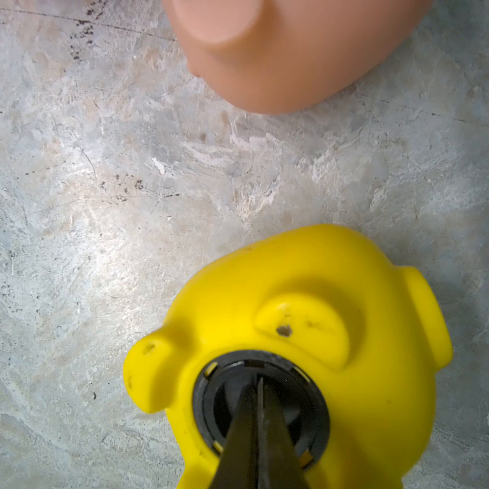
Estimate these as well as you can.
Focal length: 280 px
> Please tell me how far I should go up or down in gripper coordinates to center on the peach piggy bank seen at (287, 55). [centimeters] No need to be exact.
The up/down move of the end effector in its own frame that lines it up with the peach piggy bank seen at (287, 55) is 10 centimeters up.
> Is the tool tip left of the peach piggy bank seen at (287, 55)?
Yes.
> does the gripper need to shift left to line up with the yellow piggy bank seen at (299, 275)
No.
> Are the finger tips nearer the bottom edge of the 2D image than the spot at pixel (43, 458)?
No.
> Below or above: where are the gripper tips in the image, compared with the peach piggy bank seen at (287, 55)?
The gripper tips appear below the peach piggy bank seen at (287, 55) in the image.
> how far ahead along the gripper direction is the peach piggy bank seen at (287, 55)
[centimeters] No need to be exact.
I'd say 5 centimeters.
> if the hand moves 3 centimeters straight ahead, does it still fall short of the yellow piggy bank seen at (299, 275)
No.
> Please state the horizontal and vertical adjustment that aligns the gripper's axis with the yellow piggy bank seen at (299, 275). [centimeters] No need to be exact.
The gripper should go 1 centimeter right and 4 centimeters up.
